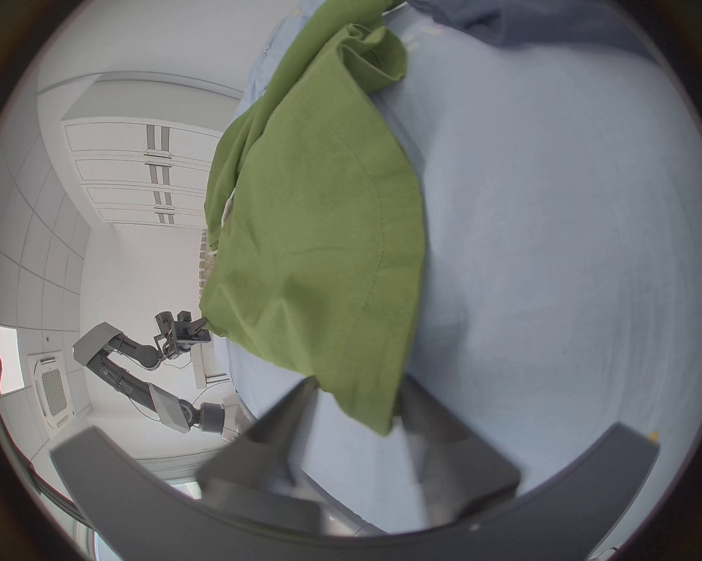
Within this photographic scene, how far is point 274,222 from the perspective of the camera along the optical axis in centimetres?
18.7

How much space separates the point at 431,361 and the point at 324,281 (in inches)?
3.70

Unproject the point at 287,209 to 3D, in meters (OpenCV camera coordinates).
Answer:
(-0.058, -0.066, 0.164)

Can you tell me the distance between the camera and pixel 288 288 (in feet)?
0.54

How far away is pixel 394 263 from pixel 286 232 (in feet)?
0.39

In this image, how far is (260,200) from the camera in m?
0.19

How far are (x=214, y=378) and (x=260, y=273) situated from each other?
3494 millimetres

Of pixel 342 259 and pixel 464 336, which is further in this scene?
pixel 342 259

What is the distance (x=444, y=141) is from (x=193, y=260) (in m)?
2.99

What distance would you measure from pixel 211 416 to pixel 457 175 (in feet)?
1.96

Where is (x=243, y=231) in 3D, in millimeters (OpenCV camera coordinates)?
(-148, -69, 240)

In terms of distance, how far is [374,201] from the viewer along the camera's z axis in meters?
0.11

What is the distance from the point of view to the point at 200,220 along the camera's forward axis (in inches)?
72.98

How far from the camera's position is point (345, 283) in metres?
0.13

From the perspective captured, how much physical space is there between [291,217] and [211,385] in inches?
141.60

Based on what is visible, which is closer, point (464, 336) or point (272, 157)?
point (464, 336)

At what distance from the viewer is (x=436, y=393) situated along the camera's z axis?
0.234 ft

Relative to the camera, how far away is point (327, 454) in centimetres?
12.0

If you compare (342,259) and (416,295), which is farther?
(342,259)

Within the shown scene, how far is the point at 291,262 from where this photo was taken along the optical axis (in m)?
0.18

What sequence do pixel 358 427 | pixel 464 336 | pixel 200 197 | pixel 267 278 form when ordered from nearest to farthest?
pixel 464 336, pixel 358 427, pixel 267 278, pixel 200 197

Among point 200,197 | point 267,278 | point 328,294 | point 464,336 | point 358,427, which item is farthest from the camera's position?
point 200,197

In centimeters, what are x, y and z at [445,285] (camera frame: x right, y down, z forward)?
(3.6, 0.2, 6.5)
